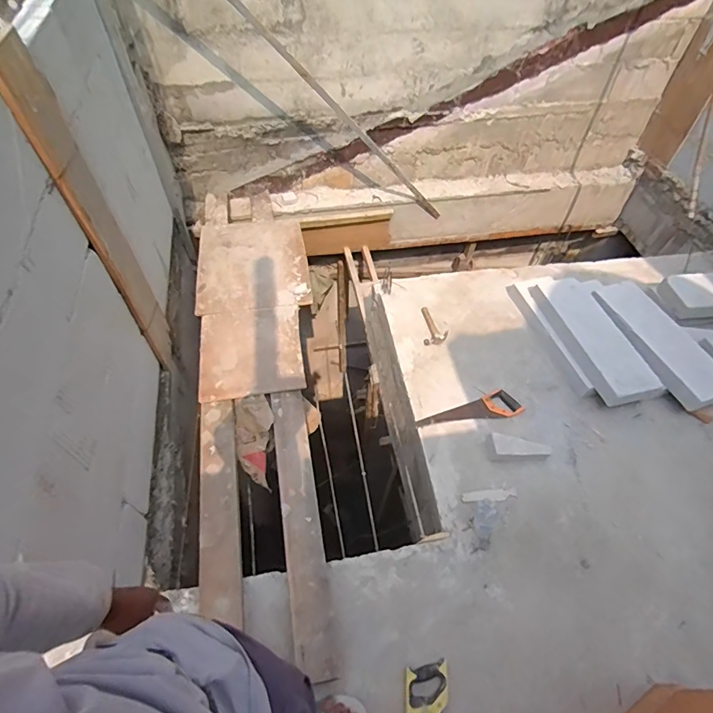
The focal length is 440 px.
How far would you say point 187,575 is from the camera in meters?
1.536

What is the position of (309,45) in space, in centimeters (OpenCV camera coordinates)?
(-22.7, -150.7, 210.6)

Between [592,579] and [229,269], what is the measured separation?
6.089 feet

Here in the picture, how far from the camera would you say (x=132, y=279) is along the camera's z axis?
143.8 cm

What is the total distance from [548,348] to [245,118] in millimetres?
1898

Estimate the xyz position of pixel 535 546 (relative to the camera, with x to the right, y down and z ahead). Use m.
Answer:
(0.564, 0.600, 1.373)

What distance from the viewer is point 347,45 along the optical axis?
2.150 m

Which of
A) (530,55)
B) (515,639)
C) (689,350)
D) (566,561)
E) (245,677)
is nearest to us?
(245,677)

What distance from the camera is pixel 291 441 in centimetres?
152.4

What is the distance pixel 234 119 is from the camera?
7.475 feet

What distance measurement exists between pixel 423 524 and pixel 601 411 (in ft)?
2.697

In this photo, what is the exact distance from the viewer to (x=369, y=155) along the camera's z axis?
260.9 cm

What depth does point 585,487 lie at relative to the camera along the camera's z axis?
4.962 ft

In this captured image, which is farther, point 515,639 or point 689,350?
point 689,350

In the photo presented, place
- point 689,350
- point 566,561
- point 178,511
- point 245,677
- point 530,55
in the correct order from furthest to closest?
point 530,55, point 689,350, point 178,511, point 566,561, point 245,677

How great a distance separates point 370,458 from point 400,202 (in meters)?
1.599

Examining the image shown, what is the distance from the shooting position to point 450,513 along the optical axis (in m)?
1.451

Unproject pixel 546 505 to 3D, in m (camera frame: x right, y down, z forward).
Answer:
(0.631, 0.495, 1.449)

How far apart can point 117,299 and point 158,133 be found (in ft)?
4.186

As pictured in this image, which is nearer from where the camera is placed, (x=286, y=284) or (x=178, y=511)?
(x=178, y=511)

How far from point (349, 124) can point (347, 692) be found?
2462 mm

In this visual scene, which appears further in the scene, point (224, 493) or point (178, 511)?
point (178, 511)

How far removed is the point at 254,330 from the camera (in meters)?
1.811
